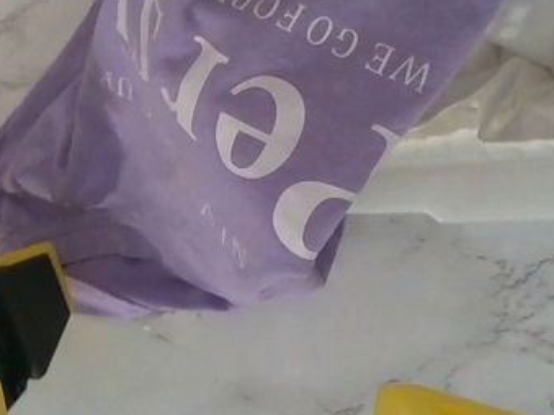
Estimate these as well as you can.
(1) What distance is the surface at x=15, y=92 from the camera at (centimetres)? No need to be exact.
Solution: 36
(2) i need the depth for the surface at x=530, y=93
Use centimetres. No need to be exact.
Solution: 25
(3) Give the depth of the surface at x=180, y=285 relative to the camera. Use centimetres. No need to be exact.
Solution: 31
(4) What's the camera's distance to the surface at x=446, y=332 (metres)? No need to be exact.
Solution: 0.31
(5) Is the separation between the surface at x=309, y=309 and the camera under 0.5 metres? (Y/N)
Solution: Y
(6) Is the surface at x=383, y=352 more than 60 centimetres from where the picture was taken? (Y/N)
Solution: N
